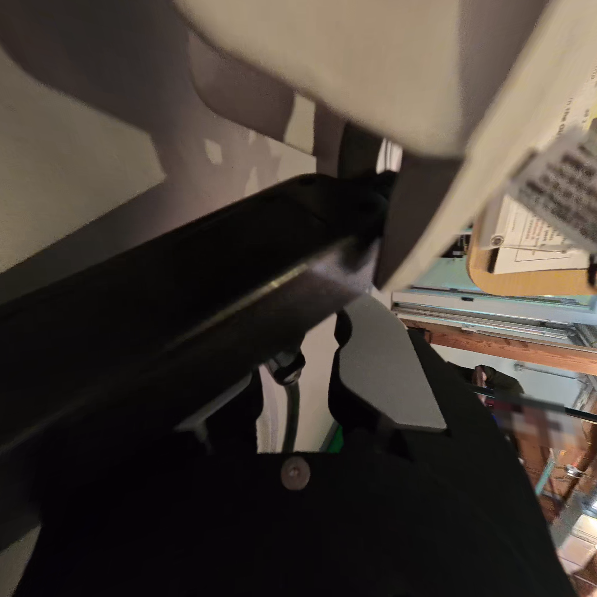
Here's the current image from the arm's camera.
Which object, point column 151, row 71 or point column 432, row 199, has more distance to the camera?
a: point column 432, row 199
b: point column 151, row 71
b

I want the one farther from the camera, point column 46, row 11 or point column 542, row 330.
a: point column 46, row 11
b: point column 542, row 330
b

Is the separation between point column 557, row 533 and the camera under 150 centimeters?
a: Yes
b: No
b

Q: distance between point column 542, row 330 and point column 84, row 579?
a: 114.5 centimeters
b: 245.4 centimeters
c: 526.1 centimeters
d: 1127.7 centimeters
c

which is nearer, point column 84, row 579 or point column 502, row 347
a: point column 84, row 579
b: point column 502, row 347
a

